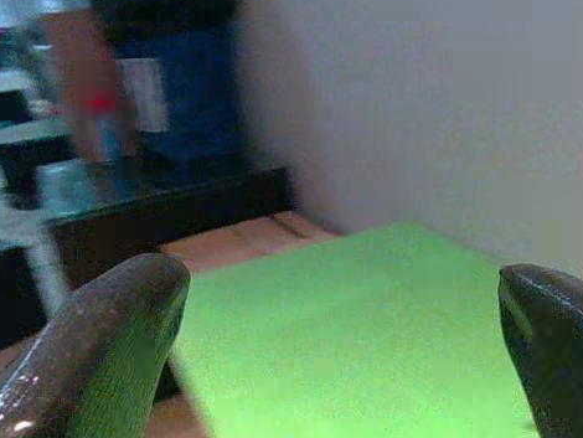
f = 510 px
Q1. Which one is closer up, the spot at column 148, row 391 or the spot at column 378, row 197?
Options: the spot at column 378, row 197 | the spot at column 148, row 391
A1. the spot at column 148, row 391

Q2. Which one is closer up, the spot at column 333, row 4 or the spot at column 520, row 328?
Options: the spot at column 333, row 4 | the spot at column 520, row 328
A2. the spot at column 520, row 328

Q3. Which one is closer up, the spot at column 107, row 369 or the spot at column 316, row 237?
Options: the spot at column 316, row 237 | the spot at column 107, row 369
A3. the spot at column 107, row 369

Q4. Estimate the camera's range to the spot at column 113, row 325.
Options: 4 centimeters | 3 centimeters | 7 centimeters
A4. 7 centimeters

